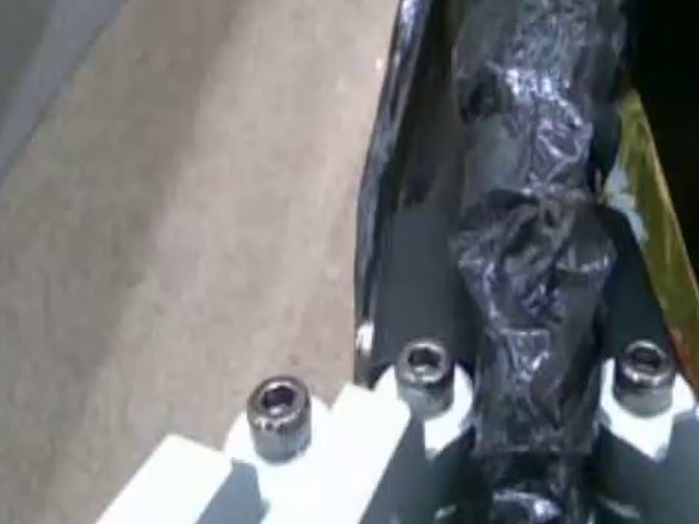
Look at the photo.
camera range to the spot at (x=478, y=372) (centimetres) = 9.9
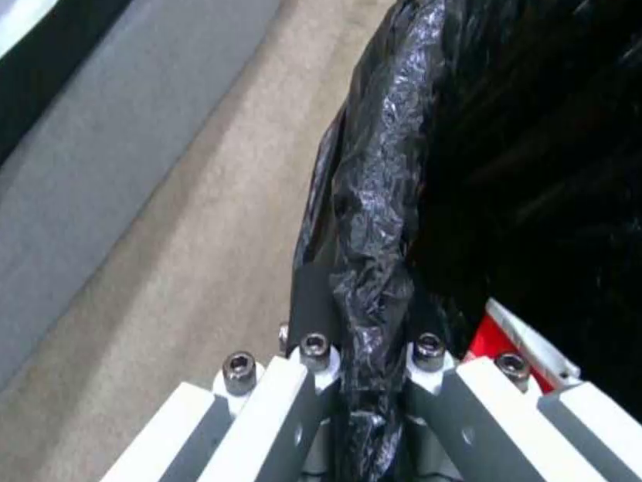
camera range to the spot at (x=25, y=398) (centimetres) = 42.9
